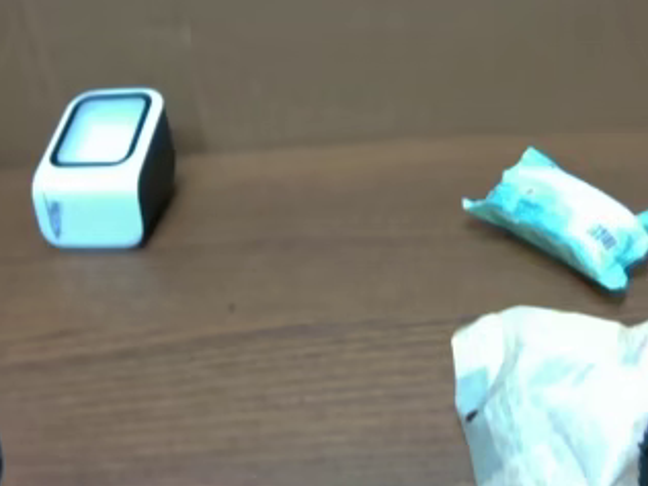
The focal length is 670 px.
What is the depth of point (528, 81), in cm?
60.5
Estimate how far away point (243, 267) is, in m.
0.487
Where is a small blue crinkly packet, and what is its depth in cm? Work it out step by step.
Position in the image: (542, 201)
Edges: (503, 179), (643, 257)
Size in the image = √((643 - 503)² + (257 - 179)²) = 160 px
Actual size ≈ 10.2 cm
Distance from the camera = focal length × actual size / size in the image = 670 × 10.2 / 160 = 42.7 cm
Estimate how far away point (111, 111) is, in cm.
55.4
